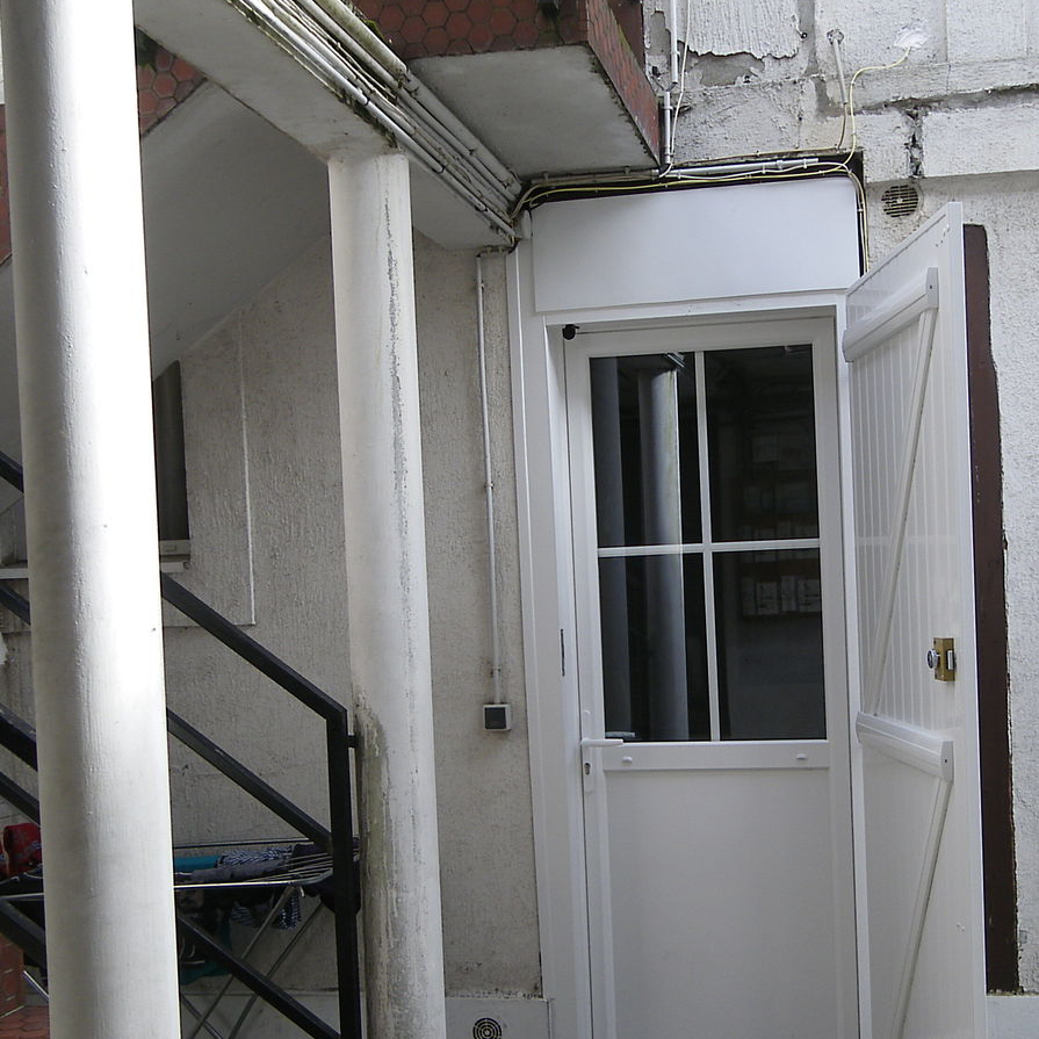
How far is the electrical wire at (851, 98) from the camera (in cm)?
409.0
